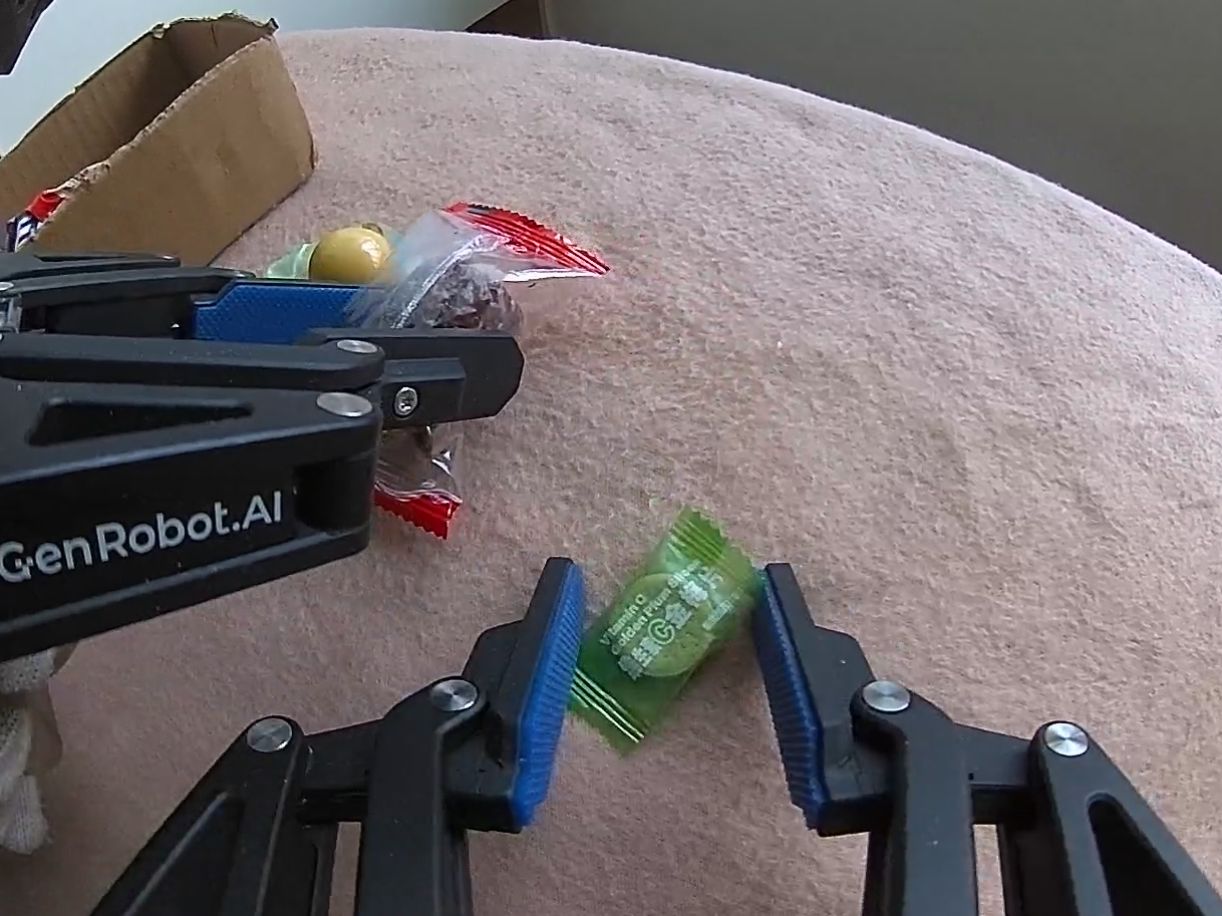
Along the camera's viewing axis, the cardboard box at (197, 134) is 14.2 cm out.
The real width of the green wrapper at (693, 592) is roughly 2.1 cm.
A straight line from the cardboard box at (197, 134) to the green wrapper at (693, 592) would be 20.2 cm long.
